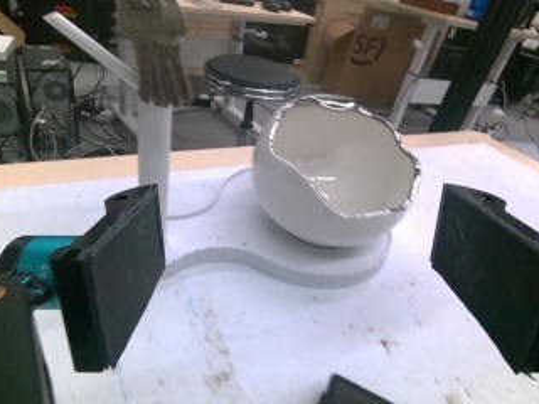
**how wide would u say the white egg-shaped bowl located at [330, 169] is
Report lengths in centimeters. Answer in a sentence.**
For the white egg-shaped bowl located at [330, 169], the width is 12.3 centimeters.

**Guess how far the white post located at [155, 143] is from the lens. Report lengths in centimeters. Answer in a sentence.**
The camera sees the white post located at [155, 143] at a depth of 22.3 centimeters.

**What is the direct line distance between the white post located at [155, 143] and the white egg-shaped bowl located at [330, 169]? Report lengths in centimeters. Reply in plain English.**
Straight-line distance, the white post located at [155, 143] to the white egg-shaped bowl located at [330, 169]: 18.4 centimeters.

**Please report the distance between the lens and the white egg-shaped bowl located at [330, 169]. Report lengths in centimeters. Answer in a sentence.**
In camera coordinates, the white egg-shaped bowl located at [330, 169] has a depth of 35.4 centimeters.

